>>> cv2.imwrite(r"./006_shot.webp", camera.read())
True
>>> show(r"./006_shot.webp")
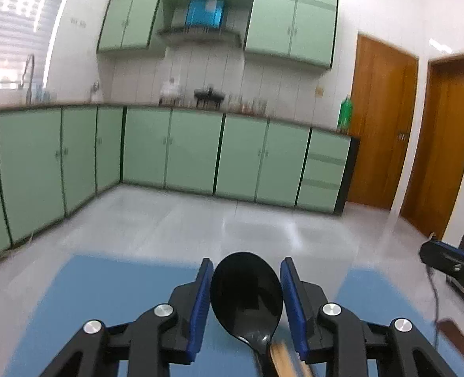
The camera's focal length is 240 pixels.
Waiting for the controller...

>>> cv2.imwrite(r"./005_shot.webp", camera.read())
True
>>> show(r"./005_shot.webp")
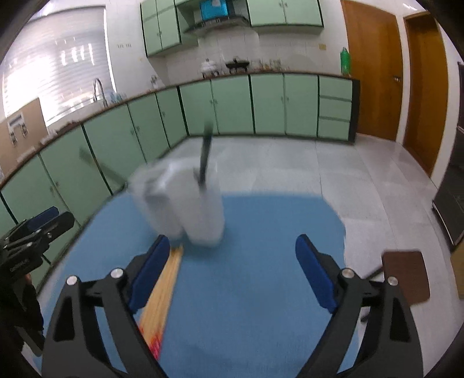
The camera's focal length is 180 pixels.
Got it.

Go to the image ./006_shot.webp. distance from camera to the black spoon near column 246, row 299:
0.11m.
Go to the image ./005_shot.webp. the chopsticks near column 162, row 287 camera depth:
0.23m.
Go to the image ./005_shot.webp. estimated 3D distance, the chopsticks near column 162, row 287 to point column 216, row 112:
2.09m.
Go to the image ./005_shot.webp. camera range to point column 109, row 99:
1.50m.
